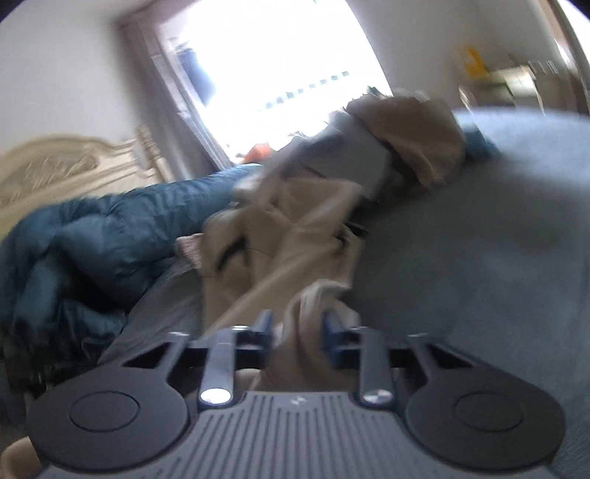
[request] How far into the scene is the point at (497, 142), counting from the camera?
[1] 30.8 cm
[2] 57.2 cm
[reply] [2] 57.2 cm
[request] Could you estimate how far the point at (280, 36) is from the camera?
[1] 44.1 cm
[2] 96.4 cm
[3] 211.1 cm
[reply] [3] 211.1 cm
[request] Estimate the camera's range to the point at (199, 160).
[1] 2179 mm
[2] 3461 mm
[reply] [1] 2179 mm
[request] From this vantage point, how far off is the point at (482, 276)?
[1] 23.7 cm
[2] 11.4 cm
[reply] [1] 23.7 cm
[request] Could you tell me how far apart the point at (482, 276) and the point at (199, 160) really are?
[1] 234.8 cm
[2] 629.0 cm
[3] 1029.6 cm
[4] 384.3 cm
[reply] [1] 234.8 cm
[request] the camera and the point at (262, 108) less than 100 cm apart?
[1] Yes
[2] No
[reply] [2] No
